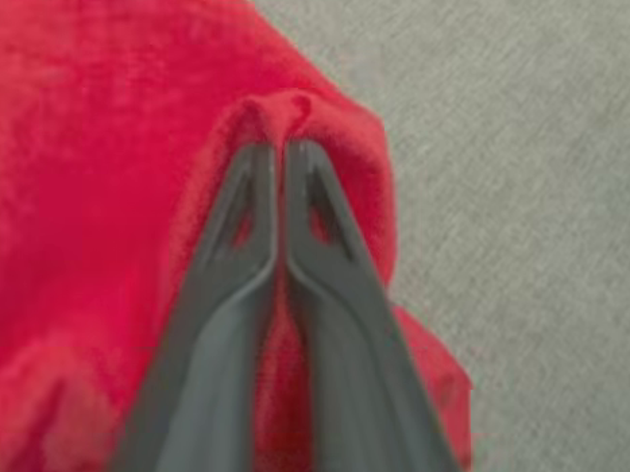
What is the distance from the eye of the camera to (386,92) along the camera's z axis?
207mm

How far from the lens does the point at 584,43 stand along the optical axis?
250 mm

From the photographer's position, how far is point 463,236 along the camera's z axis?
0.639 ft

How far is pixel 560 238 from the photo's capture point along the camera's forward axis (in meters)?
0.21

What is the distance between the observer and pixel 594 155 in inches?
8.91

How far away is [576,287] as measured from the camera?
7.94 inches

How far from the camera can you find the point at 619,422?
0.623 feet

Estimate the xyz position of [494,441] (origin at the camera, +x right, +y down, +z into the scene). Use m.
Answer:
(0.043, 0.049, 0.175)

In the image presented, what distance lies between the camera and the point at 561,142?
0.735ft

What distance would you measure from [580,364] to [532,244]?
3.4 cm

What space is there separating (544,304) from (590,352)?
0.057ft

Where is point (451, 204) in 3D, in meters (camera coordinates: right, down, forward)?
(0.040, -0.010, 0.198)

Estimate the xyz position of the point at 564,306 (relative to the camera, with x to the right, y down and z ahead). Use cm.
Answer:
(7.0, 1.9, 19.7)

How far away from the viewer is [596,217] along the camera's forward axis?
216 mm
